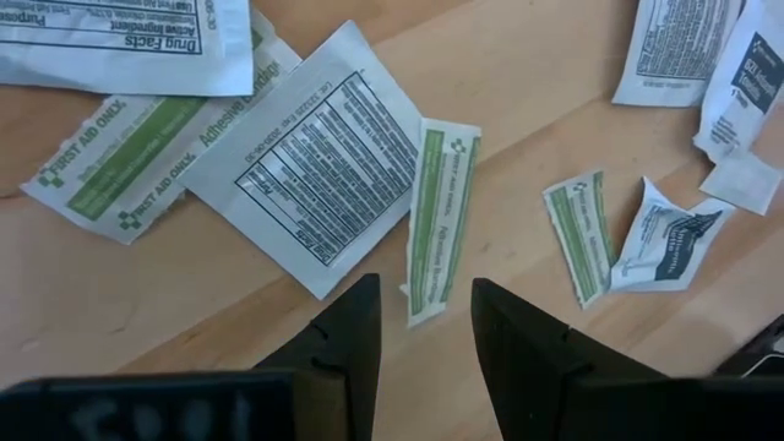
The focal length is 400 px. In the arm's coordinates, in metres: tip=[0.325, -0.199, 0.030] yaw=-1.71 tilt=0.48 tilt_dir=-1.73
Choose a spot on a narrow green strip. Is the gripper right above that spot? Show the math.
Narrow green strip: at (110, 181)
Spot straight below the gripper: (403, 268)
Error right in the image: about -0.069 m
Error up in the image: about 0.035 m
Image right, in the arm's axes = (cos(yaw), sin(yaw)) = (cos(-1.71), sin(-1.71)) = (-0.139, -0.990)
Image up, in the arm's axes = (-sin(yaw), cos(yaw)) = (0.990, -0.139)
Move = error right * image right + error up * image up = -0.069 * (-0.139, -0.990) + 0.035 * (0.990, -0.139) = (0.044, 0.063) m
Target = tip + move = (0.325, -0.199) + (0.044, 0.063) = (0.369, -0.136) m
Length of the move = sqrt(0.044^2 + 0.063^2) = 0.077 m
Lined up (within 0.02 m)? 0.077 >= 0.02, so no
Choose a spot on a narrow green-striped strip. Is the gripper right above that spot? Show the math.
Narrow green-striped strip: at (434, 136)
Spot straight below the gripper: (403, 268)
Error right in the image: about 0.011 m
Error up in the image: about 0.040 m
Image right, in the arm's axes = (cos(yaw), sin(yaw)) = (cos(-1.71), sin(-1.71)) = (-0.139, -0.990)
Image up, in the arm's axes = (-sin(yaw), cos(yaw)) = (0.990, -0.139)
Move = error right * image right + error up * image up = 0.011 * (-0.139, -0.990) + 0.040 * (0.990, -0.139) = (0.038, -0.016) m
Target = tip + move = (0.325, -0.199) + (0.038, -0.016) = (0.363, -0.215) m
Length of the move = sqrt(0.038^2 + (-0.016)^2) = 0.041 m
Lined up (within 0.02 m)? 0.041 >= 0.02, so no
